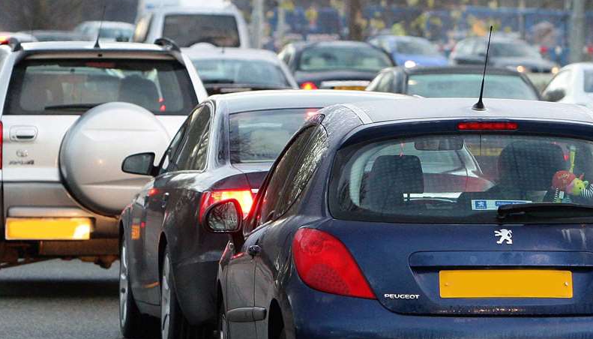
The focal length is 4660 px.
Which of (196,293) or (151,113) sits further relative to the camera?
(151,113)

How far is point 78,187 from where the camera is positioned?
98.4 ft

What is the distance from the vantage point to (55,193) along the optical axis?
31.5 metres

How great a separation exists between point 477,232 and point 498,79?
32.8 metres

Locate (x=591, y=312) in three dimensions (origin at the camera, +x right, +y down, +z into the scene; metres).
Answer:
(1.09, 0.53, 17.18)

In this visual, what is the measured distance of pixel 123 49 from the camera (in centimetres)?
3184

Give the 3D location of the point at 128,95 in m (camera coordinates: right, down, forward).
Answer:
(-1.16, -0.51, 32.10)

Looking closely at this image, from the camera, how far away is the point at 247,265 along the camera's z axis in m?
19.4

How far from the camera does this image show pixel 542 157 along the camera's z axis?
705 inches

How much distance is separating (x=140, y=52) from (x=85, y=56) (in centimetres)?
42

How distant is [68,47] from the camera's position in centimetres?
3176

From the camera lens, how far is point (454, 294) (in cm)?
1709

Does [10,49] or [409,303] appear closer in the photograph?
[409,303]

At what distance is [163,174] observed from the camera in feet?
88.9

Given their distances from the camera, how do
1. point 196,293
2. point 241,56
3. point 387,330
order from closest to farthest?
point 387,330 < point 196,293 < point 241,56

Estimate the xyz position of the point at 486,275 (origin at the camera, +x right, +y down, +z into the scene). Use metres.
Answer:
(0.70, 0.39, 17.12)

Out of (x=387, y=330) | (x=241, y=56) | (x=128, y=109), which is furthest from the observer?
(x=241, y=56)

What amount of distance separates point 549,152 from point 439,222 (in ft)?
2.51

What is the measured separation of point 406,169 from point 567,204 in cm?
64

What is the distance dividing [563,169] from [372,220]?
34.7 inches

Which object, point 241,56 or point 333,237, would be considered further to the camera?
point 241,56

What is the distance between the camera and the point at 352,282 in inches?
673

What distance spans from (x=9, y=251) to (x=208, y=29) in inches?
1466
